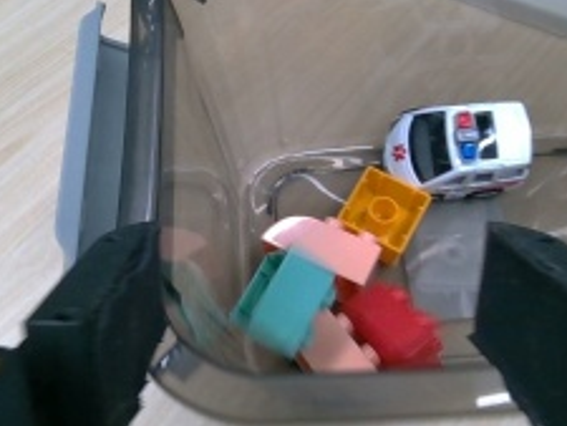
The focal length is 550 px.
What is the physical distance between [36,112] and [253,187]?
138 mm

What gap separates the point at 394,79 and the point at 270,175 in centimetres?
9.2

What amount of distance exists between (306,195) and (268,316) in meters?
0.092

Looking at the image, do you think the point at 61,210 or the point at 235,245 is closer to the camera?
the point at 61,210

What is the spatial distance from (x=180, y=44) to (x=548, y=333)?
0.146 metres

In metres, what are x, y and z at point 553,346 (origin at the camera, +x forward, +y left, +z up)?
(0.077, -0.038, -0.019)

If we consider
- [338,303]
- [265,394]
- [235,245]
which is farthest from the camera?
[235,245]

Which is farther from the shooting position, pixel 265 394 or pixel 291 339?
pixel 291 339

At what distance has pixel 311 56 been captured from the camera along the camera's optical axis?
0.321 meters

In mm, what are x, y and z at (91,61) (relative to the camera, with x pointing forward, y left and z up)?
(157, 55, 43)

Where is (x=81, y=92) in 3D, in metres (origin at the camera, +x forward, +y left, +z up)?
(0.153, 0.056, 0.034)

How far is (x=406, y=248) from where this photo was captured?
0.865ft

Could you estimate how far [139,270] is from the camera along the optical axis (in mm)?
84

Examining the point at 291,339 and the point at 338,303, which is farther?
the point at 338,303

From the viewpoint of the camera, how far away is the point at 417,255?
262 mm

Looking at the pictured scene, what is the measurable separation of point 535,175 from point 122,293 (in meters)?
0.254

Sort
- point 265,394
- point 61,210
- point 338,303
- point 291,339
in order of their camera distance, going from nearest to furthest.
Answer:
point 265,394, point 61,210, point 291,339, point 338,303

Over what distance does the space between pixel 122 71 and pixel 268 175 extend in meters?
0.128

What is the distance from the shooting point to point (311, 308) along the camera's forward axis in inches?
7.93

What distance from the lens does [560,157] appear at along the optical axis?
0.283 metres

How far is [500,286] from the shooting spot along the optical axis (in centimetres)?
9.2

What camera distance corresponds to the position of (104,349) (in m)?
0.070

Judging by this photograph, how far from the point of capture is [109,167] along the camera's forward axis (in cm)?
14.7
